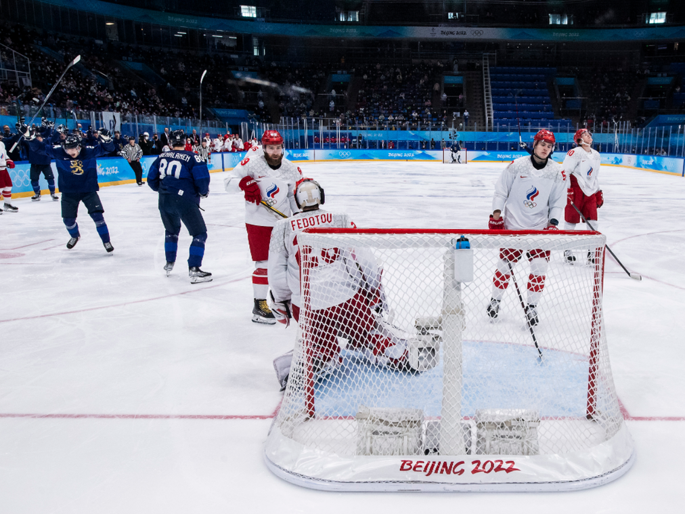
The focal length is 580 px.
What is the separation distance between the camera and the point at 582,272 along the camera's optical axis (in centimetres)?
321

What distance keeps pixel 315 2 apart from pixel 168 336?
36.4 meters

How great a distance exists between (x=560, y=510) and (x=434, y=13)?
130ft

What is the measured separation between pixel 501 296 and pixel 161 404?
2448 millimetres

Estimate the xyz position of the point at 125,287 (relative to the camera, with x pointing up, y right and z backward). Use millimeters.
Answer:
(-278, -1974, -5294)

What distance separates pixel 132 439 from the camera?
2591mm

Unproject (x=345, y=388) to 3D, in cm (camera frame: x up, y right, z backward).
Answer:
(-68, 2, -299)

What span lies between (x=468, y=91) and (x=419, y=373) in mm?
34671

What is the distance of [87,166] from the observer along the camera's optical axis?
6560mm

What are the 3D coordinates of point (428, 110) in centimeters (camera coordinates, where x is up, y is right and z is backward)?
(817, 479, -3220)

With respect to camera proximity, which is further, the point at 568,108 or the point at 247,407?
the point at 568,108

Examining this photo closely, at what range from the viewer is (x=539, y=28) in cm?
3632

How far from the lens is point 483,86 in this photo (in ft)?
114

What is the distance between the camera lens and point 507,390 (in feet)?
9.63

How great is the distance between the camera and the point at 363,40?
121 feet

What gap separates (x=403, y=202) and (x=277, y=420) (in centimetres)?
897

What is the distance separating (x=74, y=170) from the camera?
645 cm

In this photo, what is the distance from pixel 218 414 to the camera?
2.82 meters

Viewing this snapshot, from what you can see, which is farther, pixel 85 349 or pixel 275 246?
pixel 85 349

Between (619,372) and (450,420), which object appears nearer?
(450,420)

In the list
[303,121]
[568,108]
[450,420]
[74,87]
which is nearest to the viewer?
[450,420]

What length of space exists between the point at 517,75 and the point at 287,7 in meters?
15.0

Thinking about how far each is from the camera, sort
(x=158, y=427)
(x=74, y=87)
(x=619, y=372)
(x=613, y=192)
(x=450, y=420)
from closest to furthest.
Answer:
(x=450, y=420) < (x=158, y=427) < (x=619, y=372) < (x=613, y=192) < (x=74, y=87)
